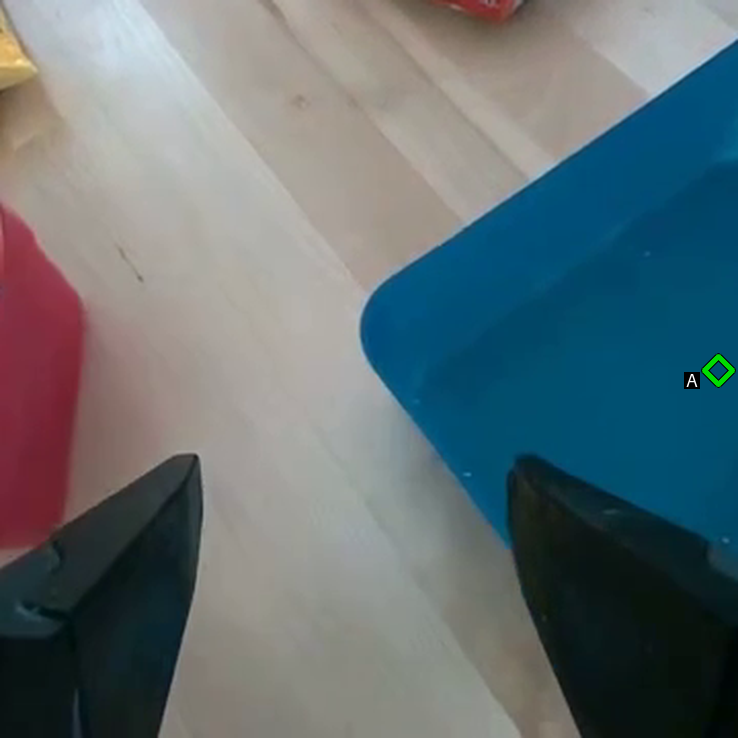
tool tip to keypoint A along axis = 0.120 metres
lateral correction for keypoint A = right
